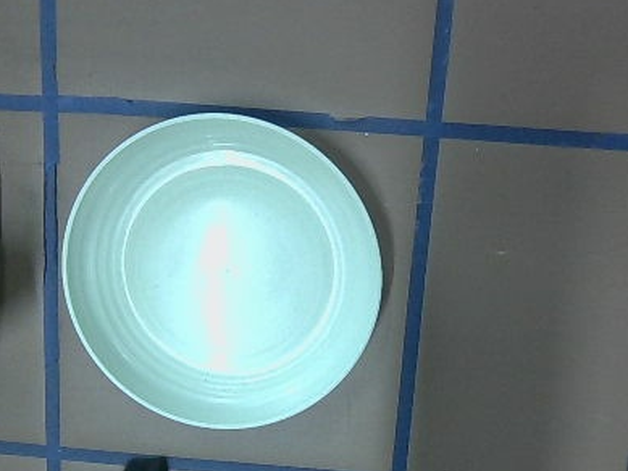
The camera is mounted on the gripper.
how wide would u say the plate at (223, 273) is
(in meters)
0.198

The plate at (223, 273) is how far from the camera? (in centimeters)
48.3

